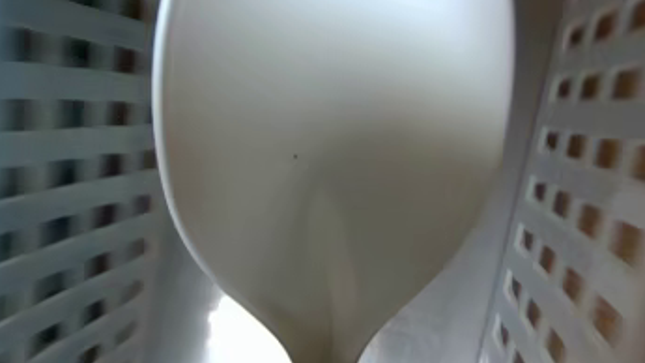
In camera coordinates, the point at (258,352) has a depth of 7.4 inches.
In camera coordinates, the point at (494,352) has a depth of 7.3 inches.
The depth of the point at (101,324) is 6.6 inches.
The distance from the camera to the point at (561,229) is 7.0 inches.
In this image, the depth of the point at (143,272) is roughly 7.2 inches.
